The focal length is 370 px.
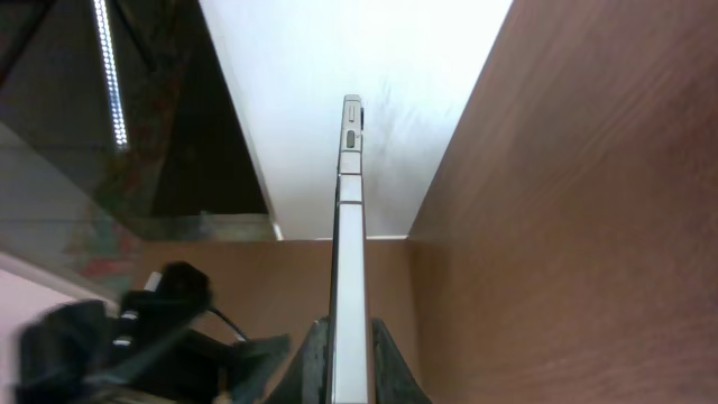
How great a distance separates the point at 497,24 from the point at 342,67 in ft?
0.70

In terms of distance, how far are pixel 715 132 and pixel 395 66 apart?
387 millimetres

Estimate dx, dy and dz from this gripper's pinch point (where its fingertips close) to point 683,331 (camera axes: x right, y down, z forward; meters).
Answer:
(0.201, 0.045, 0.126)

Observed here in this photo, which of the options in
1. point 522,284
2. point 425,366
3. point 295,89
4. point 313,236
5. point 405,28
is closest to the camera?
point 522,284

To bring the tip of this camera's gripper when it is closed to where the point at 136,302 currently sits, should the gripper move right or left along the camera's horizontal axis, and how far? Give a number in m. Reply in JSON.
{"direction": "left", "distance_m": 0.162}

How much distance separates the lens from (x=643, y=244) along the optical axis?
0.25 meters

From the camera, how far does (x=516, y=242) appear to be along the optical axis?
42.6cm

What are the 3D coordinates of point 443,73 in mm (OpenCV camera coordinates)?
(130, -188, 538)

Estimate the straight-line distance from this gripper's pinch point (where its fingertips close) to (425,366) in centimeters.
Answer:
82.6

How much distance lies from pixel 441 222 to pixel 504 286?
27.8cm

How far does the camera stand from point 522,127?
0.41m

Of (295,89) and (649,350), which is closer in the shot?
(649,350)

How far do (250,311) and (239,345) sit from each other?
0.64 m

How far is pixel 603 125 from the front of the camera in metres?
0.29

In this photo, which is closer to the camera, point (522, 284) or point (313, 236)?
point (522, 284)

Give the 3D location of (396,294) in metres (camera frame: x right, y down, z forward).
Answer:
(0.109, 0.250, 0.972)

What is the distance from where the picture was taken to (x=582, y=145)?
0.31m

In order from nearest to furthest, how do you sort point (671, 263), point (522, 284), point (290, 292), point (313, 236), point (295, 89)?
point (671, 263)
point (522, 284)
point (295, 89)
point (290, 292)
point (313, 236)

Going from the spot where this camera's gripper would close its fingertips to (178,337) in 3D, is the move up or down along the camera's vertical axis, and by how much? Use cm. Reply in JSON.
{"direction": "down", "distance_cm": 6.1}

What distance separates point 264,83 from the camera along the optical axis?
0.56 meters

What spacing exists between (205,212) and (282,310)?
409 millimetres

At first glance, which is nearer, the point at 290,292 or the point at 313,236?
the point at 290,292

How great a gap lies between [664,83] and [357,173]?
0.24 metres

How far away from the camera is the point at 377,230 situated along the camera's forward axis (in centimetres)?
101.2

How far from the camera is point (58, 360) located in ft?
0.98

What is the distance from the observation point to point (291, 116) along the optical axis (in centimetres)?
62.1

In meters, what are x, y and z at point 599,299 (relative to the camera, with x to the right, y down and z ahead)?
(0.197, 0.079, 0.291)
